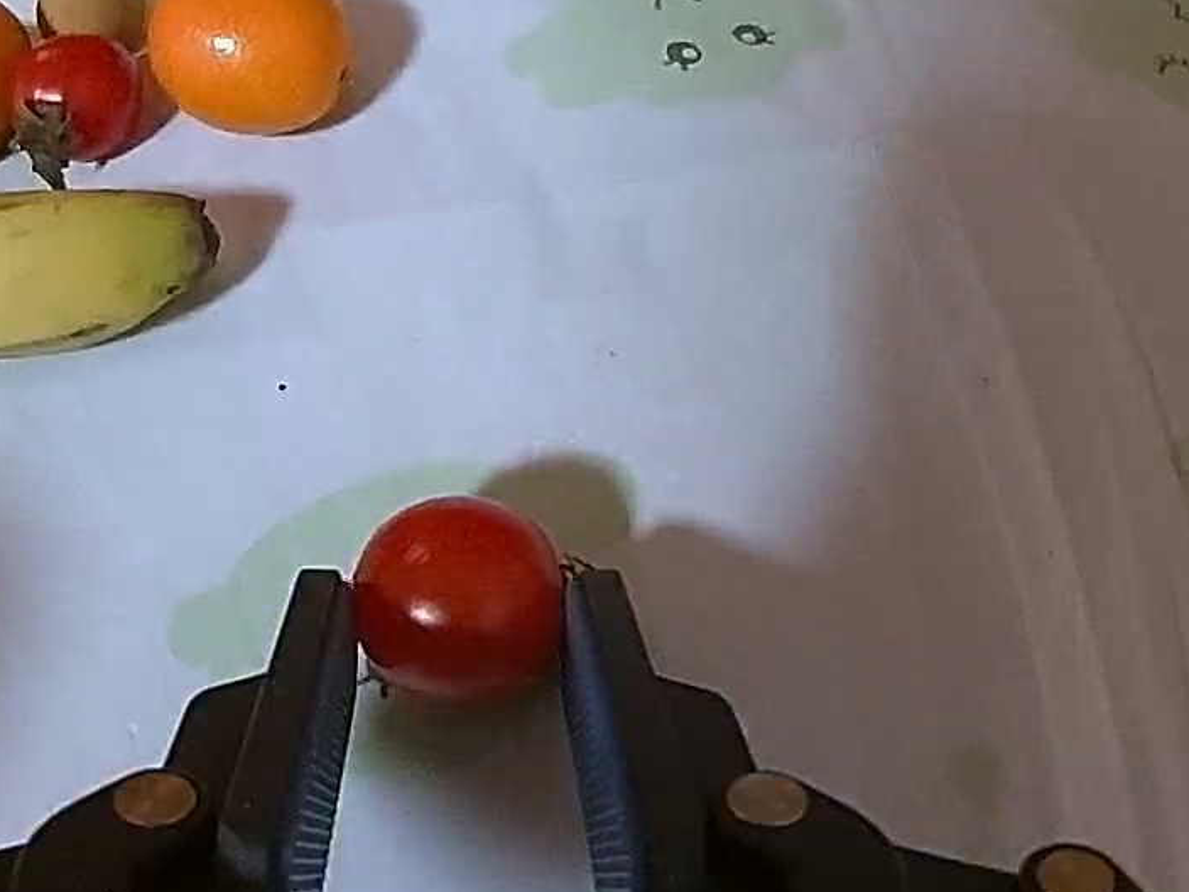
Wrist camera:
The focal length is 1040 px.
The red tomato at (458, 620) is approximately 2 centimeters in width.
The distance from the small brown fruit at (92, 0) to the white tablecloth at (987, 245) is 19 centimeters.
